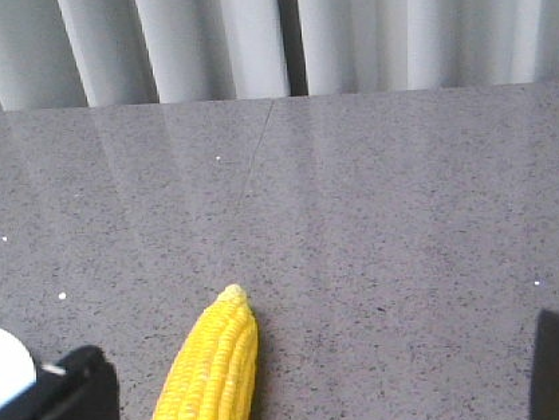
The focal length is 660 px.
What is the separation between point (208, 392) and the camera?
33.5 cm

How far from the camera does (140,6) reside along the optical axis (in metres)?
0.728

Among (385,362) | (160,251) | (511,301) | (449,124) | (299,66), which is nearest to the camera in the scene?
(385,362)

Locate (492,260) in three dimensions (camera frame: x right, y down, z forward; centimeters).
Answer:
(15.1, 3.6, 46.2)

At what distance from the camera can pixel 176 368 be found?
1.174 ft

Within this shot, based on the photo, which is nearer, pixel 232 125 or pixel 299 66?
pixel 232 125

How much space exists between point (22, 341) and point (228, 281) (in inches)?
5.61

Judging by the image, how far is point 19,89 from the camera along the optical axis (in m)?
0.808

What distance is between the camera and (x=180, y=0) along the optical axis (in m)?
0.733

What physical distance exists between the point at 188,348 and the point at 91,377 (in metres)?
0.272

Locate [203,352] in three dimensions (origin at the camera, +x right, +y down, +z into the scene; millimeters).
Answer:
(-41, 77, 360)

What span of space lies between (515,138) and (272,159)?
228 mm

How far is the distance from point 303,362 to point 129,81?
0.502 meters

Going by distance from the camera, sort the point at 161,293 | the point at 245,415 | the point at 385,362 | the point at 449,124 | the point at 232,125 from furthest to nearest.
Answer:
the point at 232,125
the point at 449,124
the point at 161,293
the point at 385,362
the point at 245,415

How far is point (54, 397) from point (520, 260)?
41.6 centimetres

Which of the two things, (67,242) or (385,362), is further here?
(67,242)

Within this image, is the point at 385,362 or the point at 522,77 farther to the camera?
the point at 522,77

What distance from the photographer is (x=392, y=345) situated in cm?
40.7

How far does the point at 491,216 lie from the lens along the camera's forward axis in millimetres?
507

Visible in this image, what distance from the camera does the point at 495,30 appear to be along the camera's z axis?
2.300 feet

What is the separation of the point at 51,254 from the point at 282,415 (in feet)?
0.853

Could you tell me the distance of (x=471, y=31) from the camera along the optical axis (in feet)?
2.334

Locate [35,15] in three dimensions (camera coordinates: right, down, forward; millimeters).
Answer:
(-275, -220, 769)
